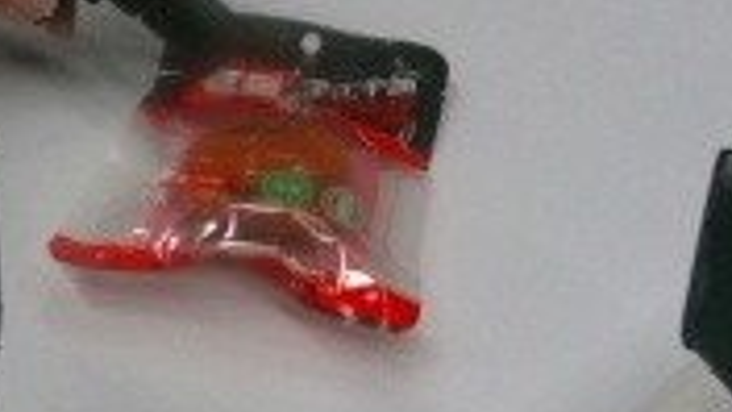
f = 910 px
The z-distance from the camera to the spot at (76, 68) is 0.375 m.
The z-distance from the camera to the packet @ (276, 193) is 0.302 m.
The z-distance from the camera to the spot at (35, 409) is 0.256 m.
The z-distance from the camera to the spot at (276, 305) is 0.294 m.
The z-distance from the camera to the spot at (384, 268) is 0.300 m.
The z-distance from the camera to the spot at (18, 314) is 0.279 m.
